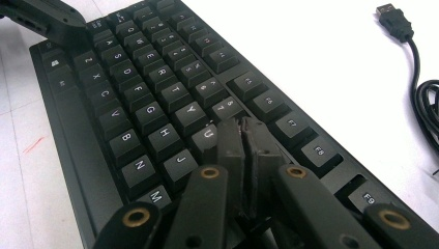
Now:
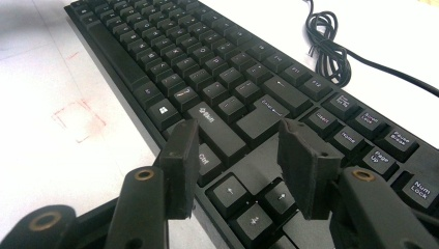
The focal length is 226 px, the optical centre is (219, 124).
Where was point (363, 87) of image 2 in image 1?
out of view
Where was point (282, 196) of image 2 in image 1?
out of view
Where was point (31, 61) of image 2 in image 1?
out of view
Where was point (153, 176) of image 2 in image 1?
on the gripper
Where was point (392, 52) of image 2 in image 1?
out of view
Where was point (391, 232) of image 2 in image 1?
on the gripper
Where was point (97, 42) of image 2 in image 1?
[67, 139]
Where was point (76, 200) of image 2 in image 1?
out of view
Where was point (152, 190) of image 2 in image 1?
on the gripper
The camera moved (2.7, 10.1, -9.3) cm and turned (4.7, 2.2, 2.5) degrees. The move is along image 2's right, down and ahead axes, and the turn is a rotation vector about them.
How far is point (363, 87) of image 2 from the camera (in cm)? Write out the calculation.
Match in image 1: out of view, so can't triangulate
Depth ≈ 19.2 cm
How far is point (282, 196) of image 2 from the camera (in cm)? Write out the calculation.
Match in image 1: out of view, so can't triangulate
Depth ≈ 11.7 cm
